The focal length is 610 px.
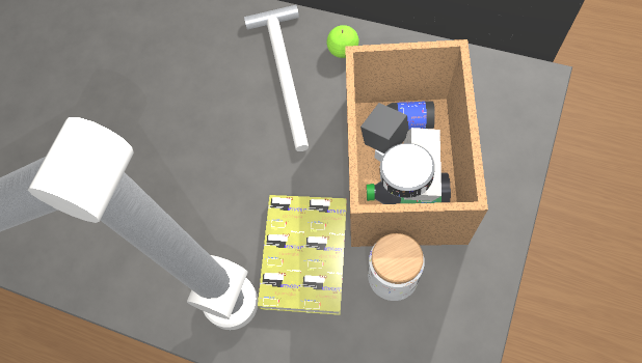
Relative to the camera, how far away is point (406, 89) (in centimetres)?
115.0

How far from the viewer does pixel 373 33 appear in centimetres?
125.5

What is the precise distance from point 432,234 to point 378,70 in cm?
30.3

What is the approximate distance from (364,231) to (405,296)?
5.02 inches

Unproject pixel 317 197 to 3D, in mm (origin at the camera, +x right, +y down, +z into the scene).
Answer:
(-7, 29, 1091)

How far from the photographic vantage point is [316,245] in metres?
1.056

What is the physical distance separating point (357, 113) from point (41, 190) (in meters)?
0.735

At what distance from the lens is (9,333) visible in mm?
1816

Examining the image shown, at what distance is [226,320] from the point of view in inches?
39.51

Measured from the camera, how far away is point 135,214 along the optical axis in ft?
2.084

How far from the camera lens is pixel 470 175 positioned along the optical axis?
977 mm

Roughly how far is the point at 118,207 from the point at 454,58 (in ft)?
2.189

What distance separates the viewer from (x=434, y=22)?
1.607 m

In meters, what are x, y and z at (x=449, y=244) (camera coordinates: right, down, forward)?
(0.220, 0.108, 1.070)

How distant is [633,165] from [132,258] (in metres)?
1.548

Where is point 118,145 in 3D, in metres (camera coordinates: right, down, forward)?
(-0.191, -0.034, 0.569)

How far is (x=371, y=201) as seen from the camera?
1109mm
